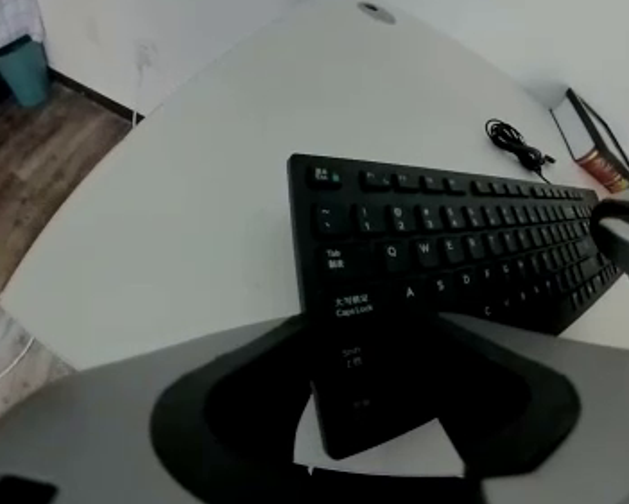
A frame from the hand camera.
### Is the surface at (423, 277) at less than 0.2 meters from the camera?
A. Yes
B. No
A

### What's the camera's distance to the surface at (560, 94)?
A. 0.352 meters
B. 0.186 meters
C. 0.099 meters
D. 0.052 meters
A

